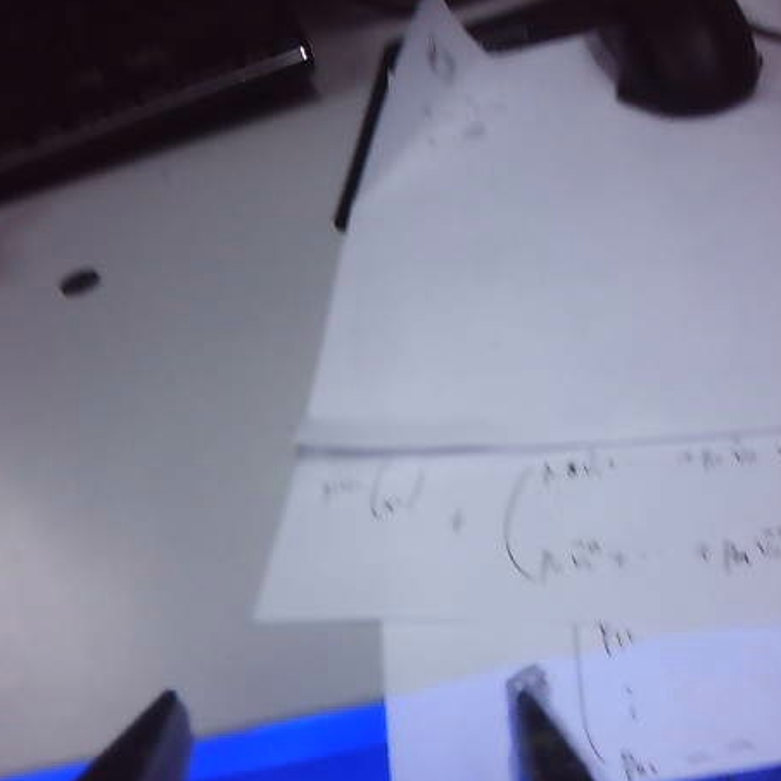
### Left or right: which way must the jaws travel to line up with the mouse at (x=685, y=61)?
right

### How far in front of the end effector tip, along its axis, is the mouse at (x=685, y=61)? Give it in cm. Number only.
34.6

